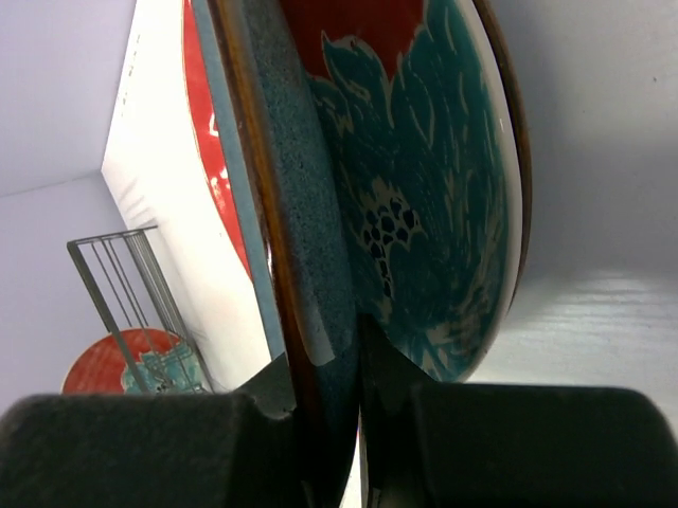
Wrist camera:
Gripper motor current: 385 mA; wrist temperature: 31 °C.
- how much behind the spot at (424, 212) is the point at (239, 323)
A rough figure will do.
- 0.32 m
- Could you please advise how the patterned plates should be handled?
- Grip gently and avoid knocking them
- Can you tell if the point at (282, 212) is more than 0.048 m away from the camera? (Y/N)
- Y
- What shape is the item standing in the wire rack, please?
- Round, like a disc
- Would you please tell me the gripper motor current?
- 385 mA
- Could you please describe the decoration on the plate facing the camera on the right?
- It has teal leafy, floral shapes with pale outlines next to a red area.
